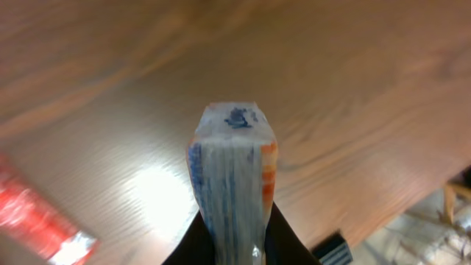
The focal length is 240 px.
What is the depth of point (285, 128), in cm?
32.2
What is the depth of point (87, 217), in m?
0.28
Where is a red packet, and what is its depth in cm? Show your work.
Location: (33, 224)
Edge pixels: (15, 239), (47, 202)
Size in the image = √((47 − 15)² + (239 − 202)²) = 49 px
Actual size ≈ 5.4 cm
Distance = focal length × actual size / size in the image = 240 × 5.4 / 49 = 26.4 cm
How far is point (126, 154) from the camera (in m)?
0.27
